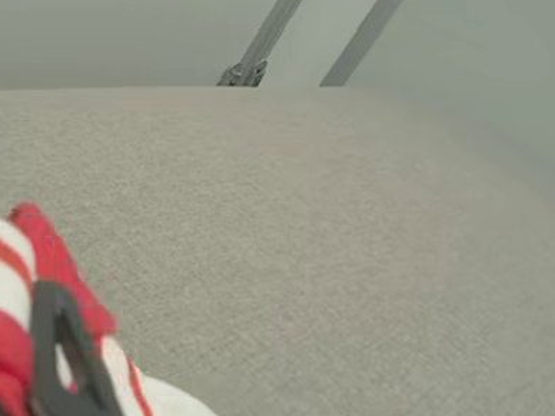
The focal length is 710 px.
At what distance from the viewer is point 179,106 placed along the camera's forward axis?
494mm

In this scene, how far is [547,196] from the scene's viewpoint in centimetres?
75.0

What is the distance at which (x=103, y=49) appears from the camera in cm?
87.4

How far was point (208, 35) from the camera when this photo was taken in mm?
1044

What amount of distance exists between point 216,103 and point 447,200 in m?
0.18

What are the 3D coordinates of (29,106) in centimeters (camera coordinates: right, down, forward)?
(-14.1, -6.2, 39.8)

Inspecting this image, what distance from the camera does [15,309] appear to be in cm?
8.0

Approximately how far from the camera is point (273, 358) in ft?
0.95

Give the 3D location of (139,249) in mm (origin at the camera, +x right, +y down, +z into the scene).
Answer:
(-58, 17, 306)

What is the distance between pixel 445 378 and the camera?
352mm

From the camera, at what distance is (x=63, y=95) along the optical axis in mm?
443

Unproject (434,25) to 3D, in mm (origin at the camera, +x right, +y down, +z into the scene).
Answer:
(197, -245, 1084)

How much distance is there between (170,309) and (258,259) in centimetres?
7.8

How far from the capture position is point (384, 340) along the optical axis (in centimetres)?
34.8

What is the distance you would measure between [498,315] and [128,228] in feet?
0.76
